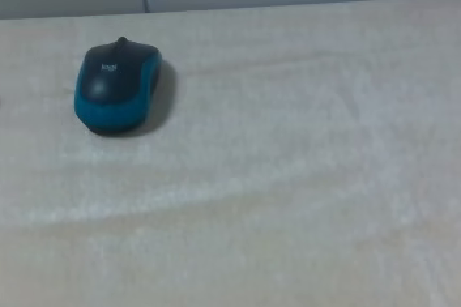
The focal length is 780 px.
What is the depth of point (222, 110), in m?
0.575
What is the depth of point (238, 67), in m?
0.608
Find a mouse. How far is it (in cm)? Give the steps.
Position in the image: (122, 71)
Edge pixels: (79, 76), (152, 97)
Apparent span = sqrt((152 - 79)^2 + (97 - 76)^2) = 76 px
True span: about 5.3 cm
Distance = focal length * true span / apparent span = 780 * 5.3 / 76 = 54.4 cm
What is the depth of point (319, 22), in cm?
64.0
